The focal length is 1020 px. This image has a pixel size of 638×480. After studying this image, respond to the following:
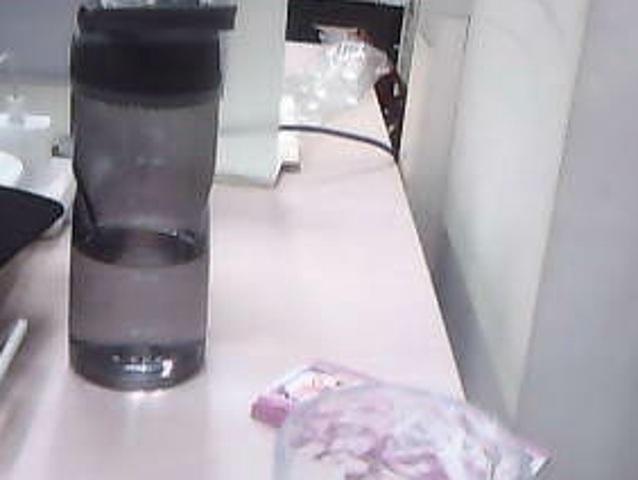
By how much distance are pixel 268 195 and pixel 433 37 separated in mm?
178

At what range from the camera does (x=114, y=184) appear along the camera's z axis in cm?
48.2

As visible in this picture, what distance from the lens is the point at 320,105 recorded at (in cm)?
103.8

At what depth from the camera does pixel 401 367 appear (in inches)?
22.23

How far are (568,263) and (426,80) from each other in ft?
1.038

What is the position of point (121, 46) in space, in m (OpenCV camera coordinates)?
(-0.087, -0.086, 0.449)

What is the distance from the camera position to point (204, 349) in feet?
1.803

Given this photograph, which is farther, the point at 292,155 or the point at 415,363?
the point at 292,155

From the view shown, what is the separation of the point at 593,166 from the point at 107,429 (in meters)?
0.268

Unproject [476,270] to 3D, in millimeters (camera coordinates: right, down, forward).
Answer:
(103, 20, 672)

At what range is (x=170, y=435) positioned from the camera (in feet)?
1.604

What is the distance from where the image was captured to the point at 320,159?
89.7 cm

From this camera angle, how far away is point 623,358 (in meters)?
0.540

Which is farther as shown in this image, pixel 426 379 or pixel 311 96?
pixel 311 96

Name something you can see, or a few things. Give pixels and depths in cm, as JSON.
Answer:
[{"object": "smoky-grey bottle", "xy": [143, 193], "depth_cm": 48.5}]

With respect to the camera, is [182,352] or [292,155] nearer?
[182,352]

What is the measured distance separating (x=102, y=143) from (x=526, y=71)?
0.836 ft

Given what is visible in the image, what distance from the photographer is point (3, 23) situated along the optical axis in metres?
0.734
